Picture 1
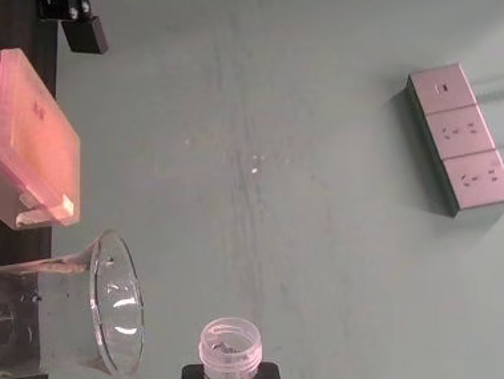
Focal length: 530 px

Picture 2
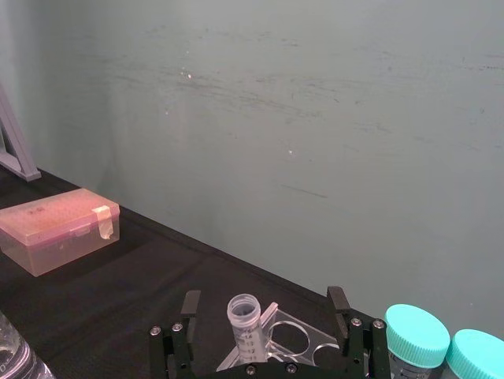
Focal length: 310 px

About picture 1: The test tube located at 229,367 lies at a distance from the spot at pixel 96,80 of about 0.936 m.
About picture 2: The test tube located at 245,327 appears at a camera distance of 0.174 m.
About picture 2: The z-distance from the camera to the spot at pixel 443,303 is 0.659 m.
